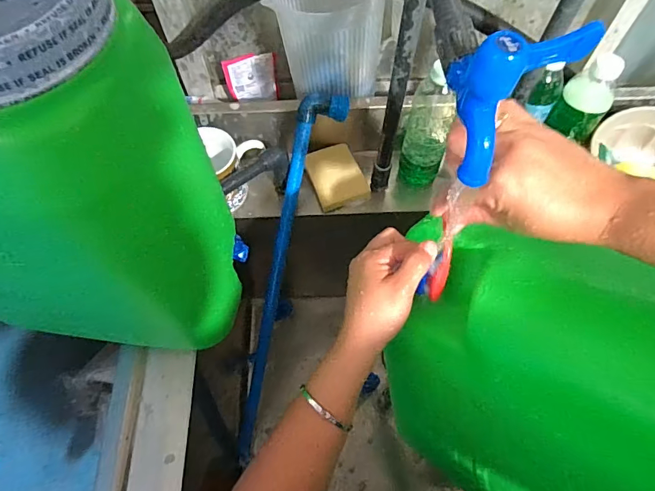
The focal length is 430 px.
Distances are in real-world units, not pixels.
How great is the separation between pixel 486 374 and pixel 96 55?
0.341 meters

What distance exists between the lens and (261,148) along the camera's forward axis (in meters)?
0.612

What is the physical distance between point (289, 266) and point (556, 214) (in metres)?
0.845

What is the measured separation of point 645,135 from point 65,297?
79.4 centimetres

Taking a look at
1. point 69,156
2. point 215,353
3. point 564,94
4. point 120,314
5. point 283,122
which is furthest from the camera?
point 215,353

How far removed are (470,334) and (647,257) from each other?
0.132 metres

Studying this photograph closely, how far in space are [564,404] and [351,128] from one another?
54.4 centimetres

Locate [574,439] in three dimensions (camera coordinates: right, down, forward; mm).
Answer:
(173, 136, 298)

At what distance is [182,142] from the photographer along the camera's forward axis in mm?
327

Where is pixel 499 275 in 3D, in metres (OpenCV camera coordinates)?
(0.139, 0.024, 0.344)

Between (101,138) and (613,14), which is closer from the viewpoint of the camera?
(101,138)

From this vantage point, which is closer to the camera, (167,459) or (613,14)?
(167,459)

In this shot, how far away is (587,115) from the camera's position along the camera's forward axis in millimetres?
545

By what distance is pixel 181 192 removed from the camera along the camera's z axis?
1.106ft

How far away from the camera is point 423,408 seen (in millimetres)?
457

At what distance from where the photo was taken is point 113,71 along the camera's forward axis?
0.794ft

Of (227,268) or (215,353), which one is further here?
(215,353)

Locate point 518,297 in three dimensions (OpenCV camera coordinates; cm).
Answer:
(14.6, 4.0, 32.6)

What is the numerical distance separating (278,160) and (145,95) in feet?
1.076

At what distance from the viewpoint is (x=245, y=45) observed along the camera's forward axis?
67.9cm

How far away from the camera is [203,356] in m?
0.748

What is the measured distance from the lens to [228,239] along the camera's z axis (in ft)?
1.545

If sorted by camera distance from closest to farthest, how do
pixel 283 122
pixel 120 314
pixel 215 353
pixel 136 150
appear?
pixel 136 150 → pixel 120 314 → pixel 283 122 → pixel 215 353
